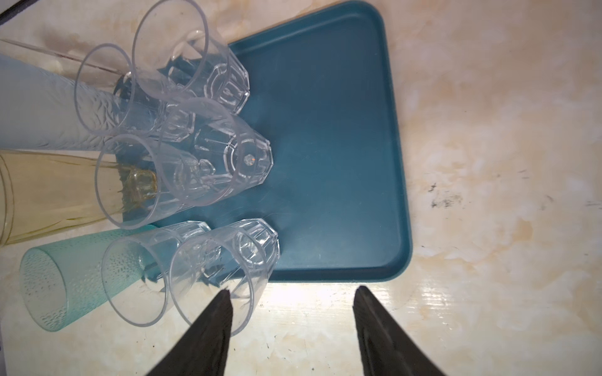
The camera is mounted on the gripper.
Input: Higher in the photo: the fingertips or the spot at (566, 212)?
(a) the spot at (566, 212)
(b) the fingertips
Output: a
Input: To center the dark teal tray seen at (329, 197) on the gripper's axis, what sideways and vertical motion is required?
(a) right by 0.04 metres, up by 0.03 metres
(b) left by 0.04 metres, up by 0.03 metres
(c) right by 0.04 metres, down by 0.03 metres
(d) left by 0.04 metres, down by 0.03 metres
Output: c
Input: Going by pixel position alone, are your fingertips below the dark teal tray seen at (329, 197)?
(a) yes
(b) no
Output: a
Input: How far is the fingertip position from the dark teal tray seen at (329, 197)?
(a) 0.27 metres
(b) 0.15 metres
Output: b
